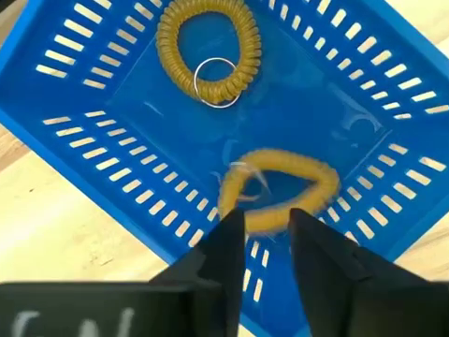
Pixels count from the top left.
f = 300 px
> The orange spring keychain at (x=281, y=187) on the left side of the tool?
no
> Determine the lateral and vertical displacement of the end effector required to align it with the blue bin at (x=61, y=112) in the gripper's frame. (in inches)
Move 3.5 inches to the left and 1.4 inches up.
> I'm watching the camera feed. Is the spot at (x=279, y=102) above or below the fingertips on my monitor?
The spot at (x=279, y=102) appears above the fingertips in the photo.
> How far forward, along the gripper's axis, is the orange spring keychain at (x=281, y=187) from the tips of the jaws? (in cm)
Close to 5.0 centimetres.
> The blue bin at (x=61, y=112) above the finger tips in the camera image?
Yes.
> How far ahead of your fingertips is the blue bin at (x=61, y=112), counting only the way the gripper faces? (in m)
0.034 metres or so.
